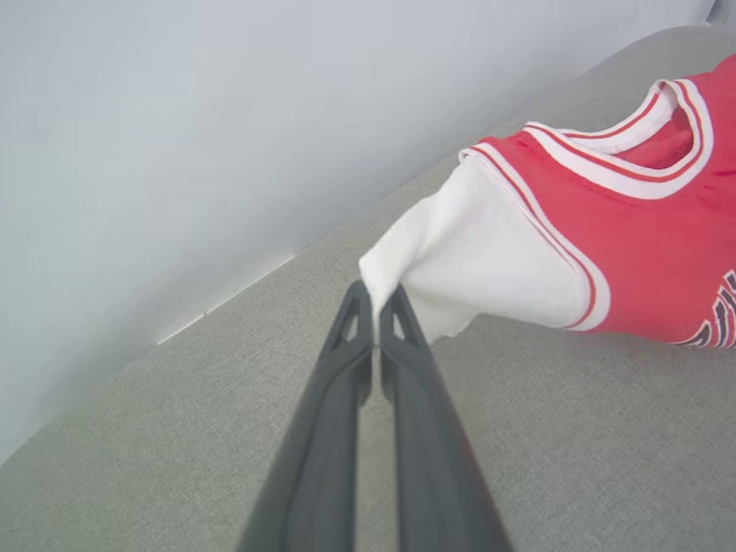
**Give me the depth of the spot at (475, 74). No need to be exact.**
approx. 58 cm

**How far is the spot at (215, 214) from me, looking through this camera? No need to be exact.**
approx. 51 cm

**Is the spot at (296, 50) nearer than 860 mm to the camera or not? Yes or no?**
yes

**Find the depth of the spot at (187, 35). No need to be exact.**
approx. 36 cm

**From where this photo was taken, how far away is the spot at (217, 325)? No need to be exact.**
approx. 40 cm

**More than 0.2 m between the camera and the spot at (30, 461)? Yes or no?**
yes

